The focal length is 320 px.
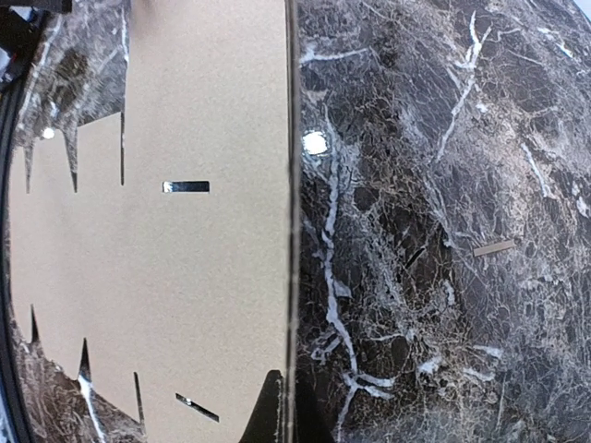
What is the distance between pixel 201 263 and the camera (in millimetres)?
143

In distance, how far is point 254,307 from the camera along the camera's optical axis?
0.127 meters

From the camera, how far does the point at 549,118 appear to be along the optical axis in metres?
0.180

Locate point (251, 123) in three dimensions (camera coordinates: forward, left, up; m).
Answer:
(0.126, 0.014, 0.041)

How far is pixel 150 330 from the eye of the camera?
0.166m

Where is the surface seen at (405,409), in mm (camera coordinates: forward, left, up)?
(164, -74, -116)

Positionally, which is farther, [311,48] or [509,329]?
[311,48]

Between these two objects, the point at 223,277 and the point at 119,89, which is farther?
the point at 119,89

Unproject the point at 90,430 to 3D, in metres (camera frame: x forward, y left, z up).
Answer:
(0.197, 0.170, -0.181)

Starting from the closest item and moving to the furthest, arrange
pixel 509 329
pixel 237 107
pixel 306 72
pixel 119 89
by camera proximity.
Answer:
pixel 237 107 < pixel 509 329 < pixel 306 72 < pixel 119 89

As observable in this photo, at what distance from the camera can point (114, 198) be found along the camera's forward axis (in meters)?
0.179

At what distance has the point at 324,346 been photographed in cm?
18.3

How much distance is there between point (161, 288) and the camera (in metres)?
0.159

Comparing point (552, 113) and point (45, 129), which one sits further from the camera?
point (45, 129)

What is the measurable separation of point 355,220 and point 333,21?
6.89 inches

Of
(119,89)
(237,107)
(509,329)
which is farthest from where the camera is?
(119,89)

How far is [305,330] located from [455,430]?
123 mm

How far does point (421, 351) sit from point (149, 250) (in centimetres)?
17.0

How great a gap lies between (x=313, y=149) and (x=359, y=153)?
31mm

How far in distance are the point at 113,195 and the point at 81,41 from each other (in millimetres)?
298

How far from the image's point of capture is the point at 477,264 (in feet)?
0.572

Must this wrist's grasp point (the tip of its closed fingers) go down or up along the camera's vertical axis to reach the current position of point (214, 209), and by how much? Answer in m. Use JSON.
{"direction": "up", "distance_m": 0.058}

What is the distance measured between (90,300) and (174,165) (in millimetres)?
130

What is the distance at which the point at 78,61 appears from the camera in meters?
0.297

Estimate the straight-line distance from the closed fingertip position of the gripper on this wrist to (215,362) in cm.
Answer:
6.1

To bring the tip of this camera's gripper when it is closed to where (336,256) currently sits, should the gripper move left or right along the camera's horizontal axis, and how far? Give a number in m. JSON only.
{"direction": "right", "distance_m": 0.030}

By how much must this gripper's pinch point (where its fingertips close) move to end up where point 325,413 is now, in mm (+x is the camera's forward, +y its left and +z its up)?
(79, -24, -68)
